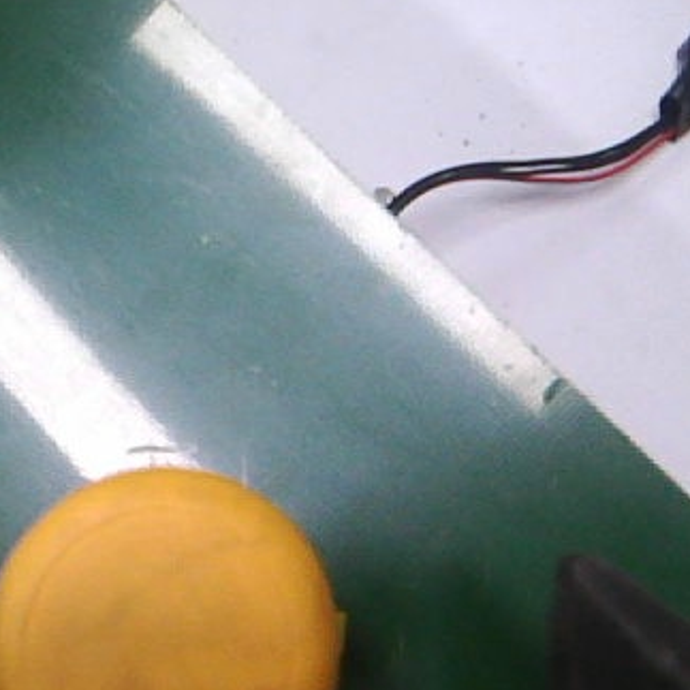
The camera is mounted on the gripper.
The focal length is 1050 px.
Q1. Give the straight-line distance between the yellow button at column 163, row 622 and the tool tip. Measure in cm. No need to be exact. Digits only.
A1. 1

